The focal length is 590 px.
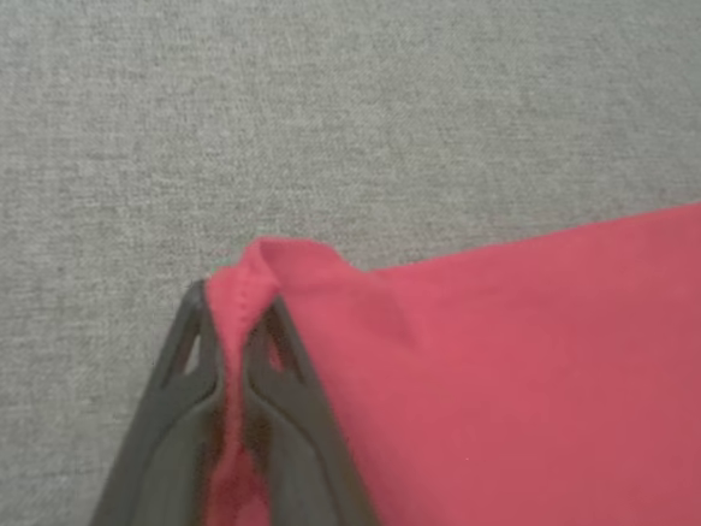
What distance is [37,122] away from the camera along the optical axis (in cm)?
11.7

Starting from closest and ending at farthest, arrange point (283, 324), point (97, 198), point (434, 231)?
point (283, 324) < point (97, 198) < point (434, 231)

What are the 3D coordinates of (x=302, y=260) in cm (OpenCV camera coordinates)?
(-1.0, -0.1, 11.8)

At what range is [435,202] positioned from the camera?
142 mm

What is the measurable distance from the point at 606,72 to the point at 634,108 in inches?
0.55

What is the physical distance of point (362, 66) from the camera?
0.15m

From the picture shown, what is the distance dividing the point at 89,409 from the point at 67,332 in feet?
0.05

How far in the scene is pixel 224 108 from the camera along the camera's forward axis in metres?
0.13

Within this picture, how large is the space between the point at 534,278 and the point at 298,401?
7.9 centimetres

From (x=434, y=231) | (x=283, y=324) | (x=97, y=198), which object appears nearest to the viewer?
(x=283, y=324)

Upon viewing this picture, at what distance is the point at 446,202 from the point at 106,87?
8.3 centimetres

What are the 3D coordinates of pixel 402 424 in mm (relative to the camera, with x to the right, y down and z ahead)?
(9, 30, 114)

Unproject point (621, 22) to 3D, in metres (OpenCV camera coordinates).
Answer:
(0.085, -0.077, 0.202)

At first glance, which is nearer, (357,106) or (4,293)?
(4,293)

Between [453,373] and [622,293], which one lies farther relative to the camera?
[622,293]

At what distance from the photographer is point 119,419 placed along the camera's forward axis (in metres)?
0.10

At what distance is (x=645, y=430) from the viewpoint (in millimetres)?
130

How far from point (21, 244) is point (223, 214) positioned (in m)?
0.04

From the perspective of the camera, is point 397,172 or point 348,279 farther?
point 397,172

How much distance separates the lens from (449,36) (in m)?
0.17

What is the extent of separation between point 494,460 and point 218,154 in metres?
0.08

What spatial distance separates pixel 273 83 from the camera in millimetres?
142

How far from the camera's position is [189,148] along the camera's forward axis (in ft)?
0.41
